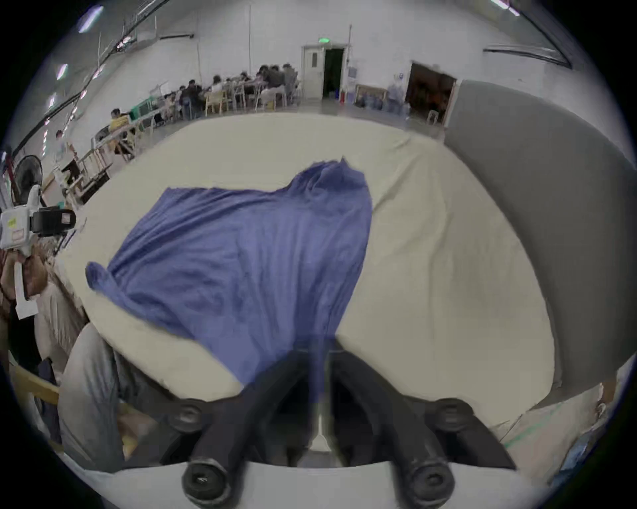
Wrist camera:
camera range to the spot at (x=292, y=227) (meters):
0.329
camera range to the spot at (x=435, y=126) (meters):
4.426
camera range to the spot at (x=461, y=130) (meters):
0.711
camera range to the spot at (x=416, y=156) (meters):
0.662
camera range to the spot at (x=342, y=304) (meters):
0.258
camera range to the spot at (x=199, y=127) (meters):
0.979
